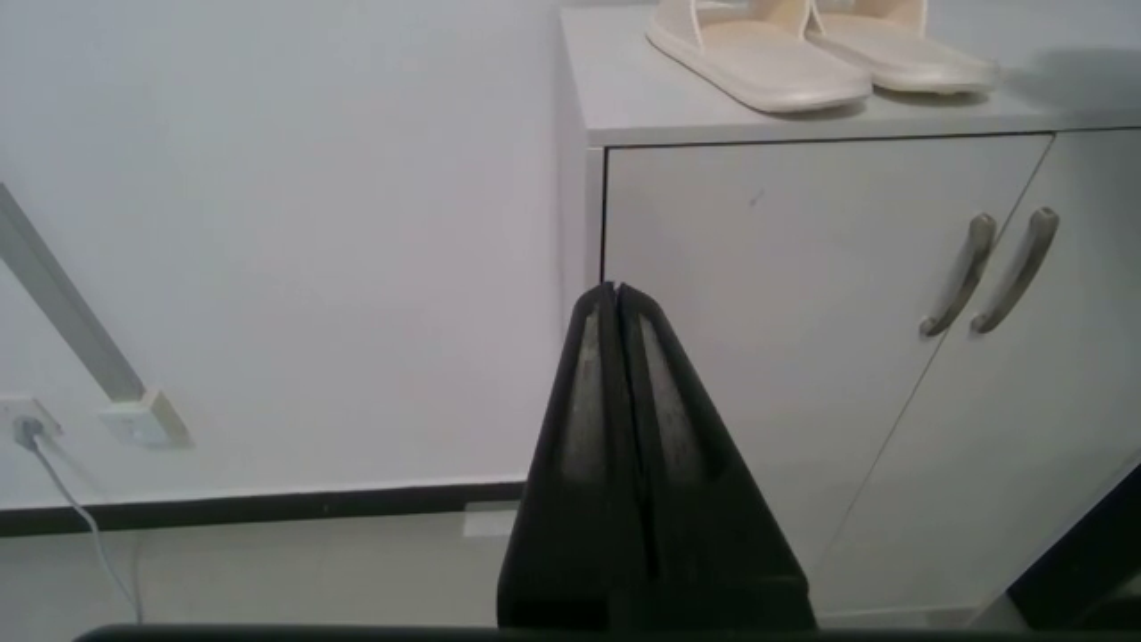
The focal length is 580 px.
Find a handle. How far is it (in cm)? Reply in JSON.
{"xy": [1043, 220], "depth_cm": 38.1}
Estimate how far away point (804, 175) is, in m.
0.366
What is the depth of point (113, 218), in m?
0.658
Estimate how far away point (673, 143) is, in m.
0.341
